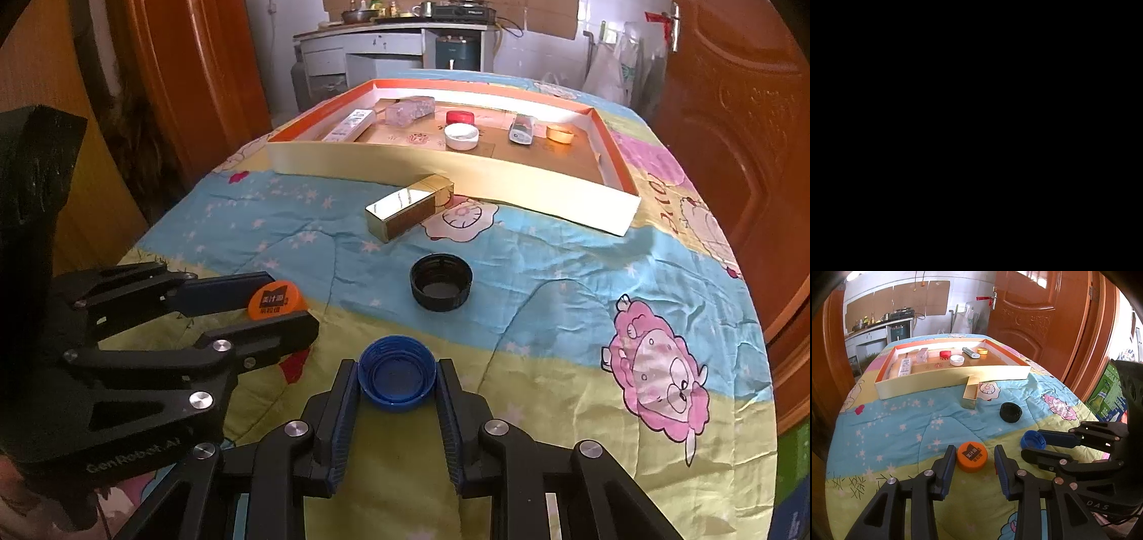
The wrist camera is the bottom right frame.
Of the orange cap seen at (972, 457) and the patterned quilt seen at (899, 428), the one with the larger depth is the patterned quilt.
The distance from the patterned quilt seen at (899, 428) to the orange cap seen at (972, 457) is 95 millimeters.
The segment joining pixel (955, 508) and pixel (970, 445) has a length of 61 millimeters.
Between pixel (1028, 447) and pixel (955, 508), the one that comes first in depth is pixel (955, 508).
